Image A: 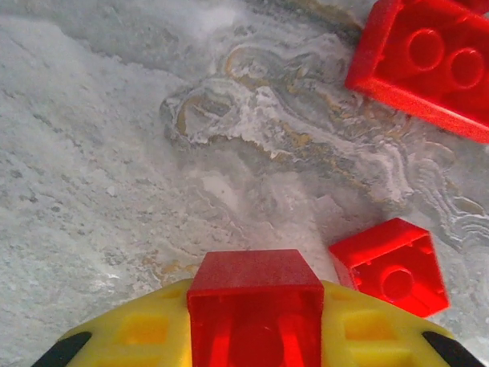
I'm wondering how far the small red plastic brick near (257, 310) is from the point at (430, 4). 0.104 meters
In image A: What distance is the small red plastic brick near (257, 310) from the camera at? 0.071 meters
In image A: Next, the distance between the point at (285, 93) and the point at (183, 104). 0.038 meters
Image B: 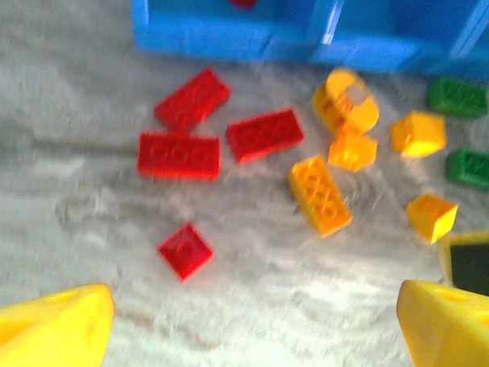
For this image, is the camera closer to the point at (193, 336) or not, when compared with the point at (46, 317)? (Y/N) N
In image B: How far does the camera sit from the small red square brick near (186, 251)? 0.237 meters
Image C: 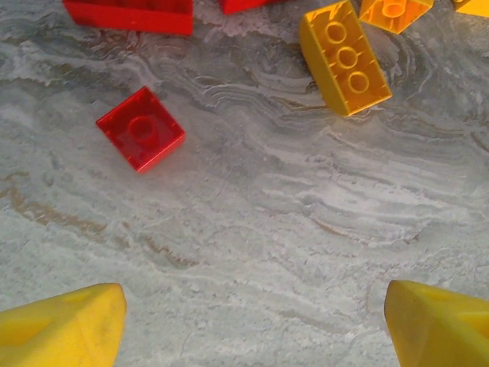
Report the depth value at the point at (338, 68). 0.184 meters
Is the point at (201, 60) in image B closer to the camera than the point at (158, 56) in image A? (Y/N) N
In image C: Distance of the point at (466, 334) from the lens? 0.060 meters
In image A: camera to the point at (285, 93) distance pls 0.118 meters
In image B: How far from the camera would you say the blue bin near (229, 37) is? 0.258 meters
